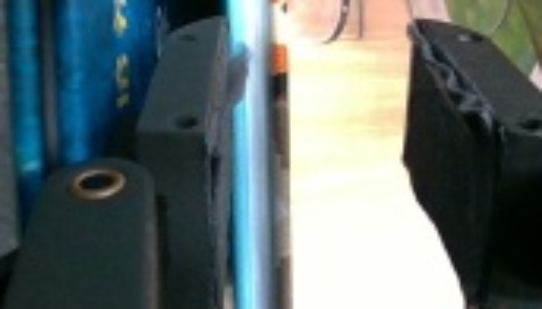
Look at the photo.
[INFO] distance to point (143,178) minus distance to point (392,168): -13.7 in
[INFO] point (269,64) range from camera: 4.4 in
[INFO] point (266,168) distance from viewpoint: 4.5 in
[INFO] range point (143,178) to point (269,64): 1.7 in
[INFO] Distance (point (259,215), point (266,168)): 0.3 in
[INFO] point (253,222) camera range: 4.6 in
